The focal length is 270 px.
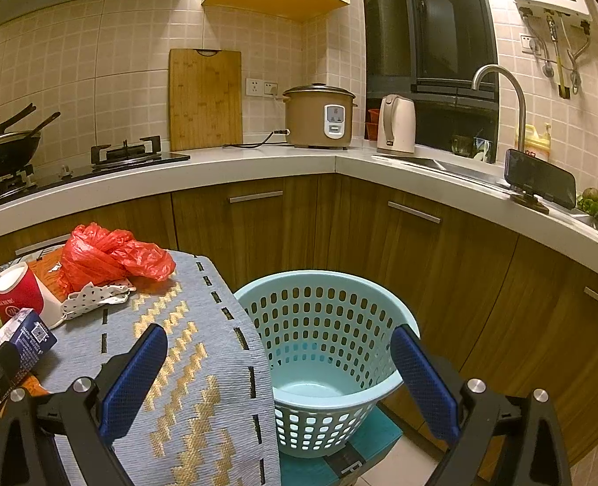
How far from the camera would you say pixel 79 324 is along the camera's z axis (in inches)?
8.07

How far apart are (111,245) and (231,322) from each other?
0.534ft

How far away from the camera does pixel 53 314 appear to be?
19.1 cm

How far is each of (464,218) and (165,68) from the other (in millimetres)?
1133

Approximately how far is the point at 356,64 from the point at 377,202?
933mm

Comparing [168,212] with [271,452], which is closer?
[271,452]

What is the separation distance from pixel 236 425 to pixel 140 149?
779 mm

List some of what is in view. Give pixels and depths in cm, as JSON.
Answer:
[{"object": "teal box", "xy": [327, 474], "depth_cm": 33.7}, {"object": "light blue basket", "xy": [327, 355], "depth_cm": 50.3}]

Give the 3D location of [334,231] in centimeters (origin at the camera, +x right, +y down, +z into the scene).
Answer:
(10.9, -3.5, 82.5)

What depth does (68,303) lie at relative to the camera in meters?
0.195

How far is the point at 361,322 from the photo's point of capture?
17.58 inches

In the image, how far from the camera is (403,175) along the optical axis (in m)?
0.571

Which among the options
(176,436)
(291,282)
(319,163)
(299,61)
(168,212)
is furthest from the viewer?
(299,61)

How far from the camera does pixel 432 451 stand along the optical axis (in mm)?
611

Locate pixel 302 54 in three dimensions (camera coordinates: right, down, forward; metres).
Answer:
(0.035, -0.960, 1.141)

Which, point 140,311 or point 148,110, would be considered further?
point 148,110

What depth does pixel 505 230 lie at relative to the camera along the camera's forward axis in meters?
0.408

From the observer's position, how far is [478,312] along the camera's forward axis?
19.02 inches
